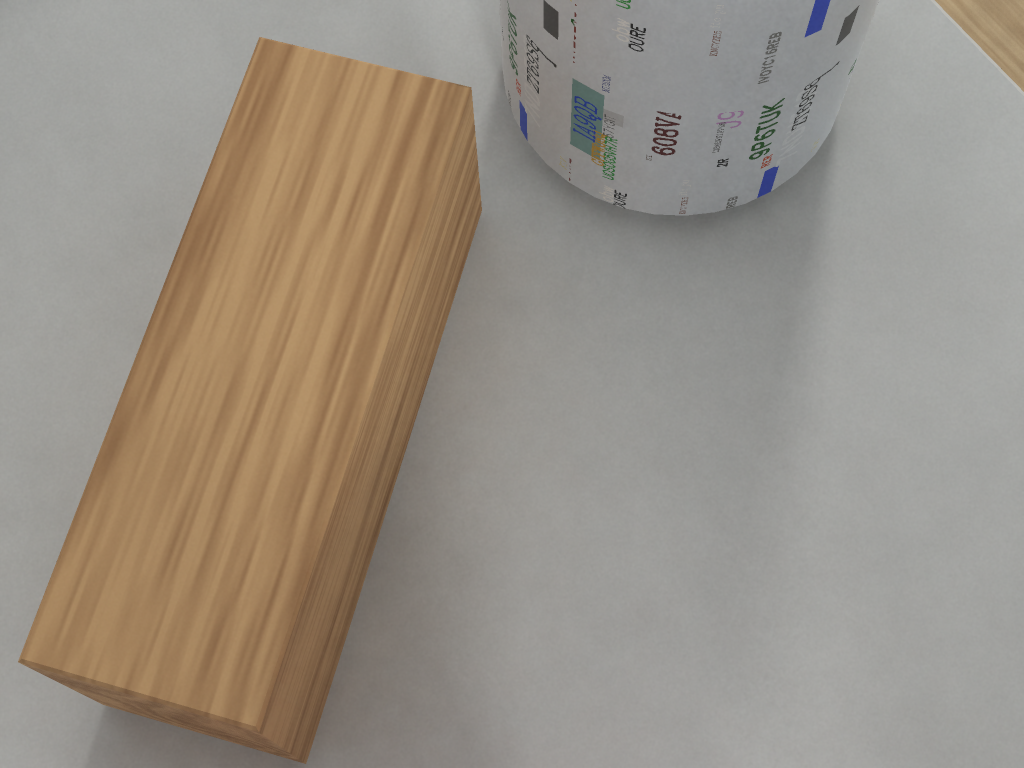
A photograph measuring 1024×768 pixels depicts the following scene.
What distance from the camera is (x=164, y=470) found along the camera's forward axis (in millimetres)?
261

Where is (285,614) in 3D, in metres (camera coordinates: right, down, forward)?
(-0.037, 0.038, 0.252)

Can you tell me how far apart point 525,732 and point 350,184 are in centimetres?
11.1

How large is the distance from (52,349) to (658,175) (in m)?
0.134

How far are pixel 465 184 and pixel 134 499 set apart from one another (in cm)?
9.3

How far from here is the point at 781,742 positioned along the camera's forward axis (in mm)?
296

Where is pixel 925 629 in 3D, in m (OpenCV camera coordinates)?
(0.082, 0.049, 0.303)

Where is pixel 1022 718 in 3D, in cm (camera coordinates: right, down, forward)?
(9.9, 6.5, 29.6)

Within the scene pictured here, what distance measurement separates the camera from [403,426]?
306 millimetres

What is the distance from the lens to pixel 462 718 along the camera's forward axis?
0.979 feet

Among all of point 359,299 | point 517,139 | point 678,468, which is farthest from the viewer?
point 517,139

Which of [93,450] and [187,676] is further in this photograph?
[93,450]

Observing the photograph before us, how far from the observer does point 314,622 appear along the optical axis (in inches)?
10.56

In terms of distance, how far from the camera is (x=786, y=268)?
1.080 feet

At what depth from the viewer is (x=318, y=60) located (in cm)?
28.7

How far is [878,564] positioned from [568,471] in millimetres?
65

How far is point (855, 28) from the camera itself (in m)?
0.282

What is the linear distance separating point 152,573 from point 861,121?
186 millimetres

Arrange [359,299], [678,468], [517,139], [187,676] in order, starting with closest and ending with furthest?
[187,676]
[359,299]
[678,468]
[517,139]

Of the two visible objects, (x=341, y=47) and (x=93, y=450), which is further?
(x=341, y=47)

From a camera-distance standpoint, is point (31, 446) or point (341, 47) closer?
point (31, 446)

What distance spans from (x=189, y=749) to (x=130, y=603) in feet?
0.185

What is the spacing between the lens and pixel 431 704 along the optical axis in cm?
30.0
